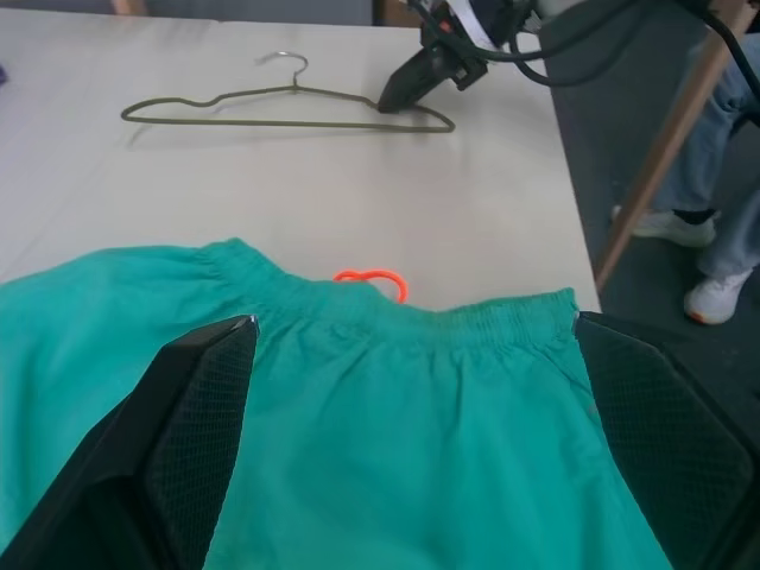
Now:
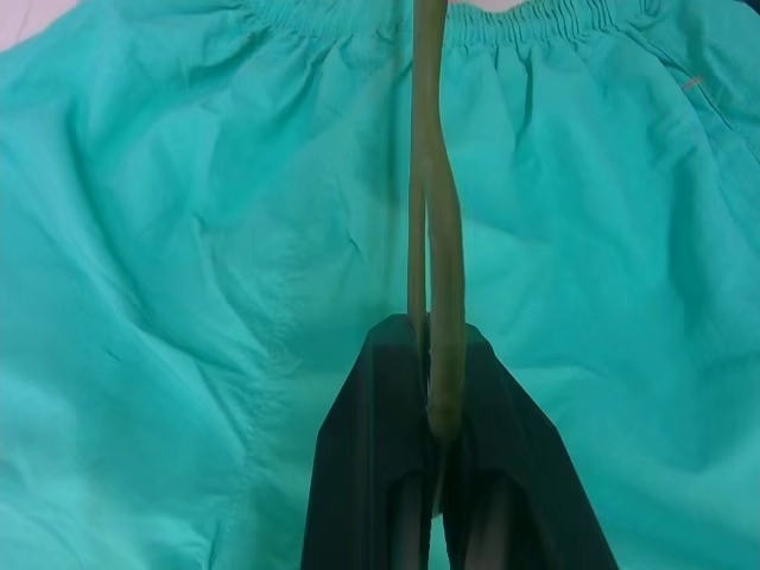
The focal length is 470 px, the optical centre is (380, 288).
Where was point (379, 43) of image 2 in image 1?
[332, 337]
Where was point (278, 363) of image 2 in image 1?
out of view
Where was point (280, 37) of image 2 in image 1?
[250, 307]
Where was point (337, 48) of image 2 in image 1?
[296, 330]
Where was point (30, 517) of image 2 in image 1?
out of view
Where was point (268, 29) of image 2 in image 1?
[241, 298]
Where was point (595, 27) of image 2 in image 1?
[517, 344]
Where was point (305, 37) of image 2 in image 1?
[271, 311]
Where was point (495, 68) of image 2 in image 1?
[430, 368]
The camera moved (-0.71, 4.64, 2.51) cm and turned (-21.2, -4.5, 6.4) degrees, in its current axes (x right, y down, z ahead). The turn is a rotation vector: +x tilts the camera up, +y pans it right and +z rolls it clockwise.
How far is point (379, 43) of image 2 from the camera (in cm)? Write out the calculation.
In image 1: (332, 337)
Lens distortion: small
Without the rotation = (332, 337) rotated by (21.2, 4.5, -6.4) degrees = (364, 164)
Shift in y = 164 - 43 = 121 px
Pixels from centre = 164 - 288 = -124 px
Depth = (focal length · move down - pixels from centre · move ahead) / shift = (470 · 4.64 - (-124) · 2.51) / 121 = (2180.8 - (-311.24)) / 121 = 2492.04 / 121 = 20.6 cm
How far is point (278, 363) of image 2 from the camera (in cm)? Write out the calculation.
In image 1: out of view, so can't triangulate
Depth by eye ≈ 16.6 cm
